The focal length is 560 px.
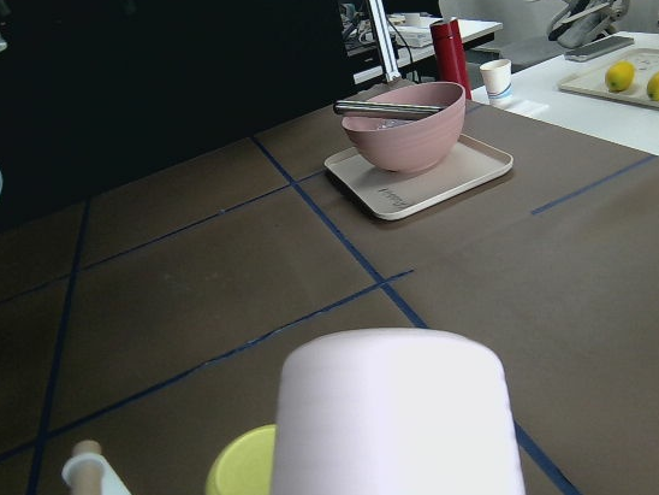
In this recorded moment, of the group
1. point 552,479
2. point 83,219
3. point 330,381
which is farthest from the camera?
point 83,219

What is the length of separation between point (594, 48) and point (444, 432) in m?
1.582

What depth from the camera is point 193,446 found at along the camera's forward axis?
0.513 metres

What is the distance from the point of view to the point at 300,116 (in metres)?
1.349

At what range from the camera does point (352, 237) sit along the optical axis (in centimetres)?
75.6

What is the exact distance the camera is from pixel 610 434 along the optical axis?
0.397 m

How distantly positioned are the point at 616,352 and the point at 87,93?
1.119m

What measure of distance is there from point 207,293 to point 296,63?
0.747 metres

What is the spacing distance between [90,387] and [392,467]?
0.581 metres

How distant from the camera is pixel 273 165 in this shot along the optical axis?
1104 millimetres

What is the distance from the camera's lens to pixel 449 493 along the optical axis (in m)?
0.140

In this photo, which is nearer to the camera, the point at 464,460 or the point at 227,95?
the point at 464,460

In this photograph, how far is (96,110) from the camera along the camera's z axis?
47.20 inches

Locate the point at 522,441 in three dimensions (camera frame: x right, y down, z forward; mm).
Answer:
(144, 144, 415)

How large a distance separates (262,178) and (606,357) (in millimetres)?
735

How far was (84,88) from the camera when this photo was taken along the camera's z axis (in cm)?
117.4

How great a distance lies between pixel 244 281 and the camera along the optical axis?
744mm

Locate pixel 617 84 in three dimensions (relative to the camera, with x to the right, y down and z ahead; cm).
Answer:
(61.7, -34.8, 116.8)

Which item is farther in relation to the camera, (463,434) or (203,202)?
(203,202)

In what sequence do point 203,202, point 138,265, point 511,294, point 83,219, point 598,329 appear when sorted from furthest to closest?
point 83,219 > point 203,202 > point 138,265 > point 511,294 > point 598,329

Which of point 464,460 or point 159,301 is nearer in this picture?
point 464,460

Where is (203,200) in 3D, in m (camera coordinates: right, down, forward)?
(-0.236, -0.088, 1.048)

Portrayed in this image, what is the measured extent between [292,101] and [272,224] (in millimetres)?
556
